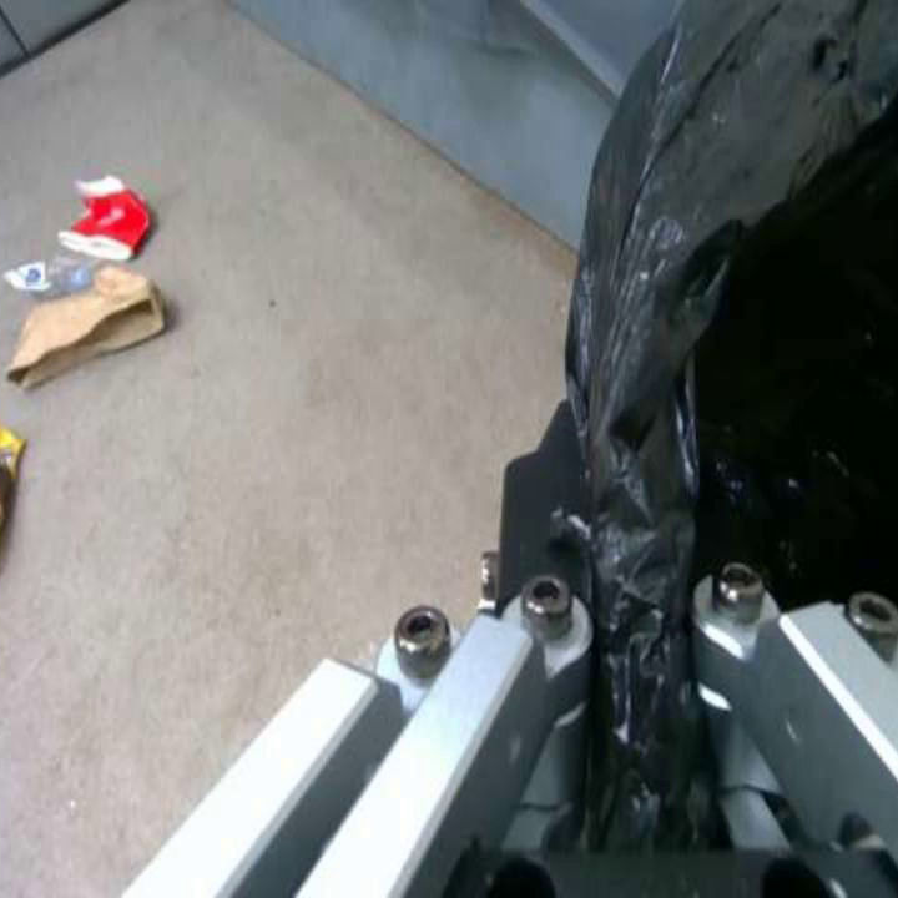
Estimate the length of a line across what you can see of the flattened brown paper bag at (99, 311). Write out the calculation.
True size ~ 18.6 cm
Opposite edges: (15, 346), (157, 288)
Size in the image = sqrt((157 - 15)**2 + (346 - 288)**2) = 153 px
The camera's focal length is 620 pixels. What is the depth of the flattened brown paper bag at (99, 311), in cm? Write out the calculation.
Depth = focal length * true size / size in the image = 620 * 18.6 / 153 = 75.4 cm
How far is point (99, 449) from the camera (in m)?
0.681
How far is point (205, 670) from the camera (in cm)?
52.3
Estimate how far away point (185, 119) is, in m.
1.040
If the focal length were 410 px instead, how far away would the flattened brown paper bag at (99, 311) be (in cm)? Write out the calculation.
Depth = focal length * true size / size in the image = 410 * 18.6 / 153 = 49.8 cm
